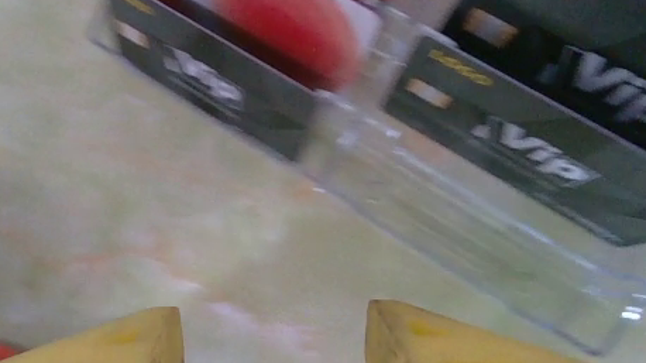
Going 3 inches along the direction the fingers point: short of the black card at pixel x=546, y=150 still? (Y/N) N.
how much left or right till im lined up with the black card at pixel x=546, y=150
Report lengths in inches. About 2.9 inches to the right.
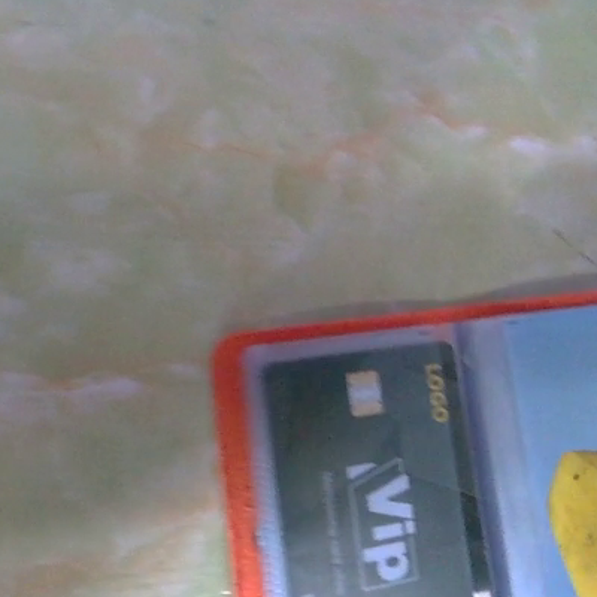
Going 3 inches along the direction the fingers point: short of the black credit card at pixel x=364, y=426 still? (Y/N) N.
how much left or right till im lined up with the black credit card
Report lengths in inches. About 1.1 inches to the right.
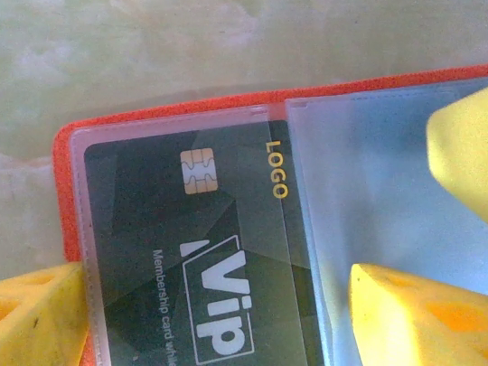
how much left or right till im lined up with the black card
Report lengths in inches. About 0.2 inches to the left.
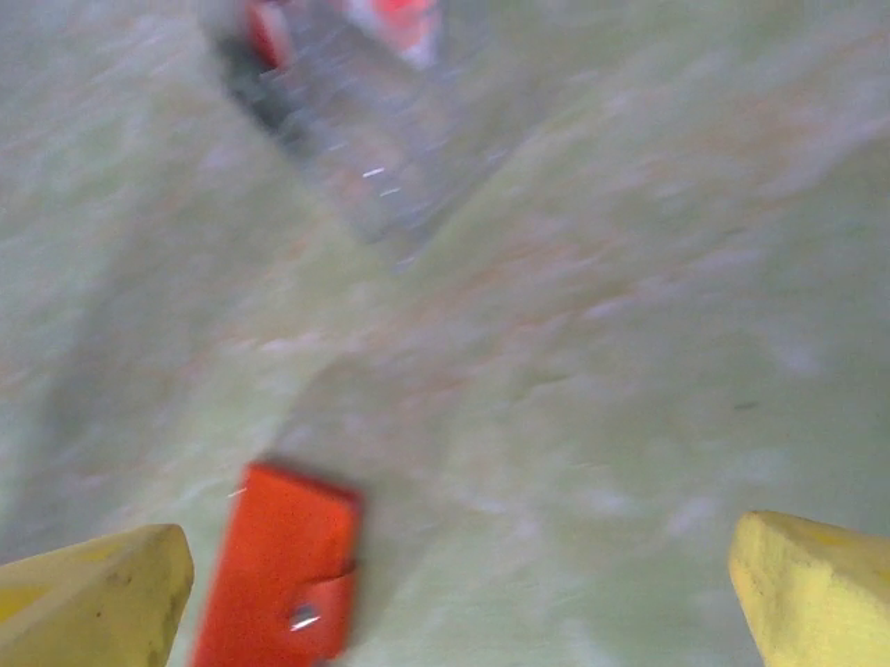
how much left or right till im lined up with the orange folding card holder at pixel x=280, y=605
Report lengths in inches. About 3.2 inches to the left.
